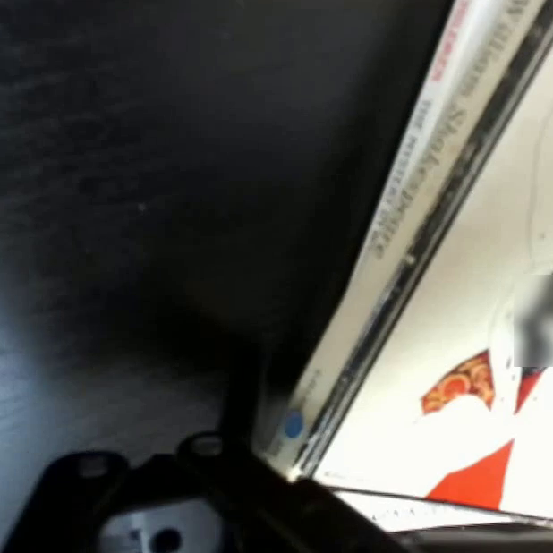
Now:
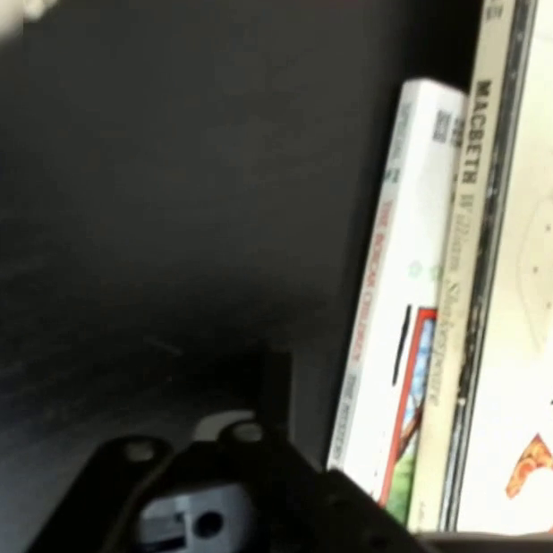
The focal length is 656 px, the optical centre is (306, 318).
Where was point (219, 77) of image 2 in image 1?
out of view
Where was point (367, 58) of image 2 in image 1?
out of view
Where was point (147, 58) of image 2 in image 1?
out of view
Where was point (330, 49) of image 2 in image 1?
out of view
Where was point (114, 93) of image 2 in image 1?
out of view
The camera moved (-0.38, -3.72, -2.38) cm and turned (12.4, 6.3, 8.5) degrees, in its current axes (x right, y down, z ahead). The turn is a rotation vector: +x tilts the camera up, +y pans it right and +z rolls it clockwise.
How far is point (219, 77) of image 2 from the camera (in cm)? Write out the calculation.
In image 1: out of view, so can't triangulate
Depth by eye ≈ 13.9 cm
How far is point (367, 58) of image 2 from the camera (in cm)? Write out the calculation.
In image 1: out of view, so can't triangulate
Depth by eye ≈ 15.8 cm
